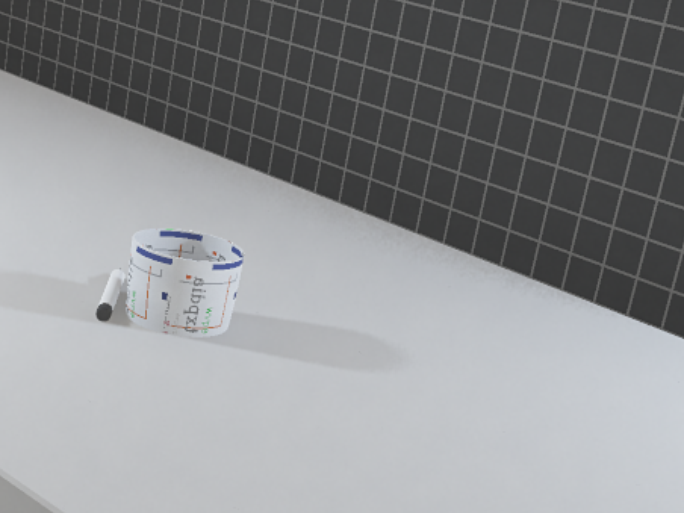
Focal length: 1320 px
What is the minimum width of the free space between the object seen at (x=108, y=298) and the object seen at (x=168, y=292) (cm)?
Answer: ~0.7 centimeters
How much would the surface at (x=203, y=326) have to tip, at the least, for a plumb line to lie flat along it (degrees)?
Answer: ~6°
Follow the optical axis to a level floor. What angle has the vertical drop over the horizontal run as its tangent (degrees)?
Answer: ~15°
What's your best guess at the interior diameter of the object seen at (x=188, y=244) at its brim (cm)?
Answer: ~7.2 centimeters
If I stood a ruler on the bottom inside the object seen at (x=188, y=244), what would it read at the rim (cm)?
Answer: ~4.6 centimeters
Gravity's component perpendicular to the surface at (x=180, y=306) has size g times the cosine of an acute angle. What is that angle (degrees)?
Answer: ~86°
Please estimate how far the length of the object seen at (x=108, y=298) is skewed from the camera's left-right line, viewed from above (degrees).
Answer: ~87°
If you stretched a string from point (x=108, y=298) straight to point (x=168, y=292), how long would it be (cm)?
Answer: ~5.1 centimeters
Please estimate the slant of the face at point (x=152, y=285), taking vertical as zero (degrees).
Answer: ~2°
